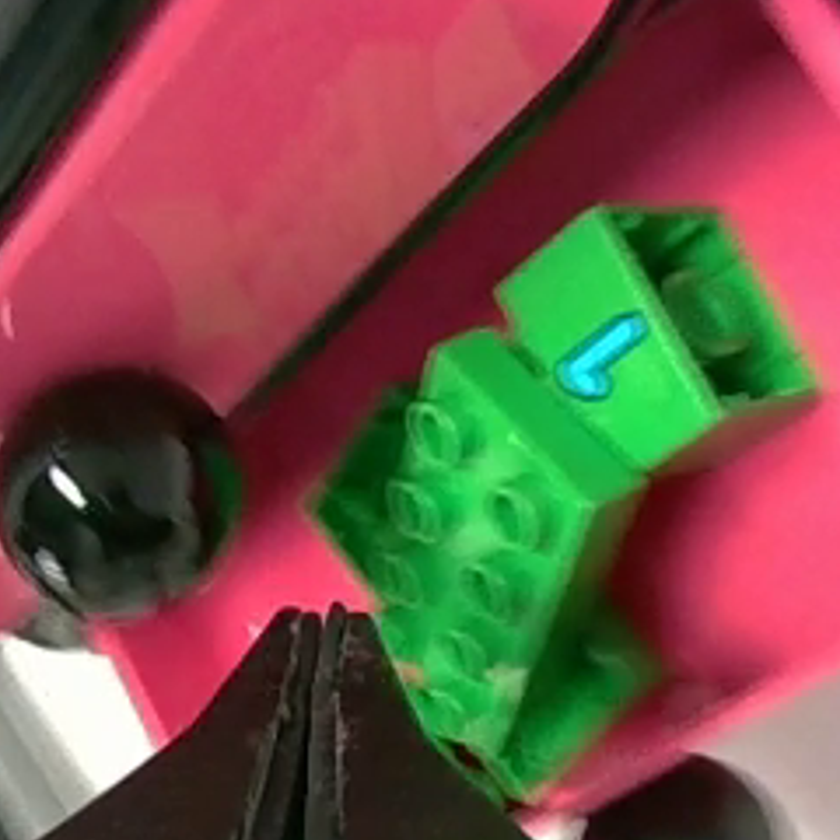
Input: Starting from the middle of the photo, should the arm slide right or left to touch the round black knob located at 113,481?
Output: left
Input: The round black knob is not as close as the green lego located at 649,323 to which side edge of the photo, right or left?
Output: right
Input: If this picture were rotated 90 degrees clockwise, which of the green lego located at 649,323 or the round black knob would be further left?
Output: the round black knob
